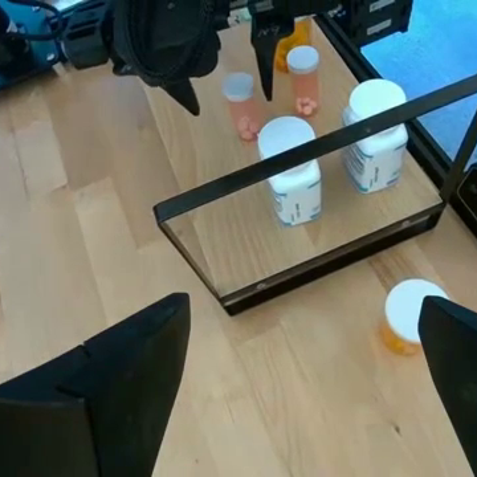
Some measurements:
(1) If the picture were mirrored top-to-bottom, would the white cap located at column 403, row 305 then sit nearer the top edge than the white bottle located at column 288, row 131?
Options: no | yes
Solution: yes
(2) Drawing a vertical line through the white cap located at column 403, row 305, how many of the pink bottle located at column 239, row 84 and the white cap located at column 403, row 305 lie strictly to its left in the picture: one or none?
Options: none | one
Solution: one
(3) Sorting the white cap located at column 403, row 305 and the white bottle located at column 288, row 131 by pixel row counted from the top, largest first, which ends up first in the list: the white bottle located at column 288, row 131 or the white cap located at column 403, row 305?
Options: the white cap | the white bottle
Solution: the white cap
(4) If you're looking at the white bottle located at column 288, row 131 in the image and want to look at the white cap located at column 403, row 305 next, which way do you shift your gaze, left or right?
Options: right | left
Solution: right
